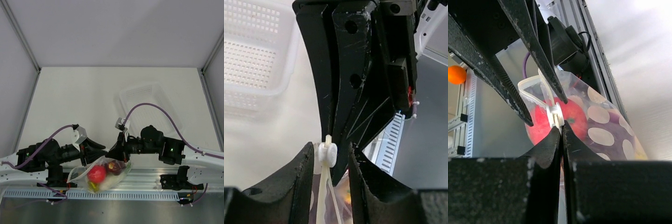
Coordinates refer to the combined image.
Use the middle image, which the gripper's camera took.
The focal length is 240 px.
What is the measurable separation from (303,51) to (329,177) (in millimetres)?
493

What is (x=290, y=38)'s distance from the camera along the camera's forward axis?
0.476 meters

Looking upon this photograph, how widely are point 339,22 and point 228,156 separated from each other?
1.149 feet

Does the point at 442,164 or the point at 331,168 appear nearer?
the point at 331,168

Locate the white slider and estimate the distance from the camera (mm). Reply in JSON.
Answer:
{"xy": [327, 153], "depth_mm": 157}

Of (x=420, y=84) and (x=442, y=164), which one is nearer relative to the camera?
(x=442, y=164)

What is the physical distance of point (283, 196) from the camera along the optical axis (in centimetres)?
6.9

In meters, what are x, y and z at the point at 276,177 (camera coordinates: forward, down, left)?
(0.091, 0.026, 0.023)

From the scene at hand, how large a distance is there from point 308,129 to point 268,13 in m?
0.275

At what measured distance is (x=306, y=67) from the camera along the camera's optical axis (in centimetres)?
57.9

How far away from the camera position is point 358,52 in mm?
140

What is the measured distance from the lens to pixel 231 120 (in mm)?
444

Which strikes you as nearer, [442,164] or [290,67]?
[290,67]

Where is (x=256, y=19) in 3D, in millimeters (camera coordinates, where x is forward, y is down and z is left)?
(536, -210, 179)

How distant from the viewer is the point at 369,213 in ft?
0.210

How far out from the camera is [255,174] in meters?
0.398

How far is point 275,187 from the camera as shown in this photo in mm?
80

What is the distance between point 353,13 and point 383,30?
2.8cm
